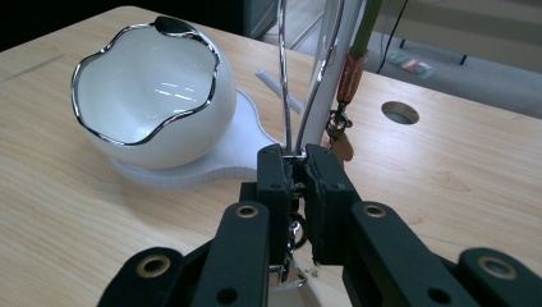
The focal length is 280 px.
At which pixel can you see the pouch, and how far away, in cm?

I can't spot any pouch.

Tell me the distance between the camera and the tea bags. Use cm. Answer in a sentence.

I can't tell, because I don't see any tea bags.

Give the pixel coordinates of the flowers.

The camera can't see the flowers from here.

i need the depth for the white bowl
Use cm. Answer in a sentence.

The picture puts the white bowl at a depth of 28.0 cm.

